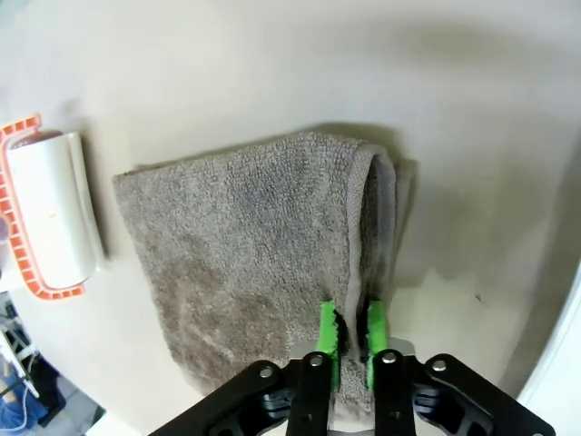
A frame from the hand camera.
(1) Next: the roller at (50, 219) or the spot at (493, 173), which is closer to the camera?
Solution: The spot at (493, 173).
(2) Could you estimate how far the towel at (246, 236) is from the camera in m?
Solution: 0.155 meters.
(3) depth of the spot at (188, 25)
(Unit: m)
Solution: 0.139 meters.
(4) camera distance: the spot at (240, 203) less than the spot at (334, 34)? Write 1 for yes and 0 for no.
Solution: 0
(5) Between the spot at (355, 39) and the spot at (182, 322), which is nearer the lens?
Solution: The spot at (355, 39).
